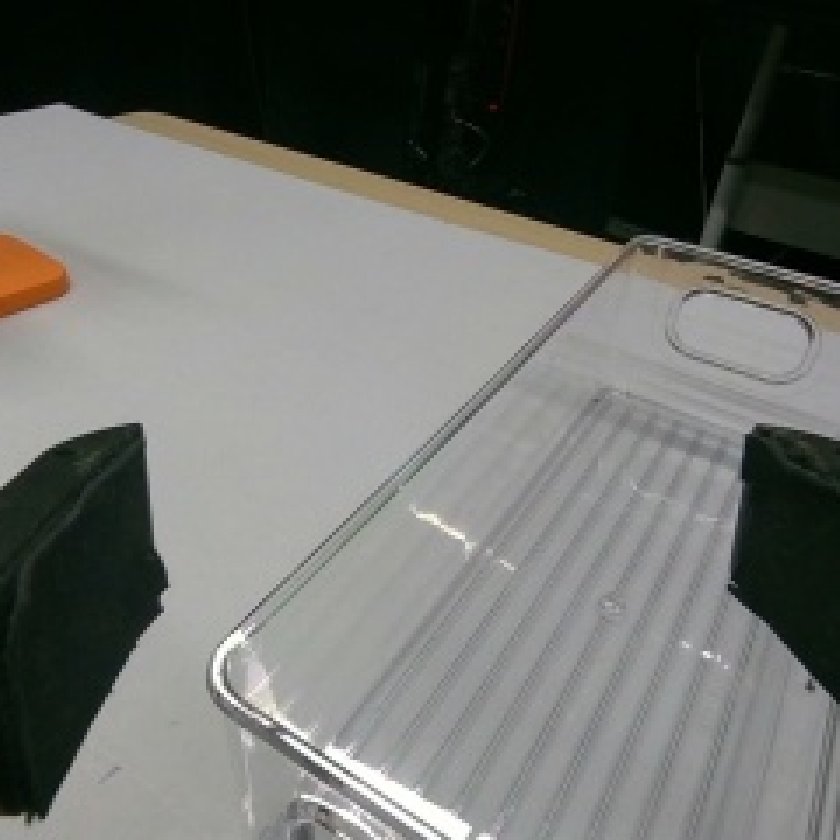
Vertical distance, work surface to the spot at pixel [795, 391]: 2.9 centimeters
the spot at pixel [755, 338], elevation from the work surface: 4.3 centimeters
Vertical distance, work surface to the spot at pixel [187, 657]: 0.0 centimeters
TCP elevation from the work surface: 11.8 centimeters
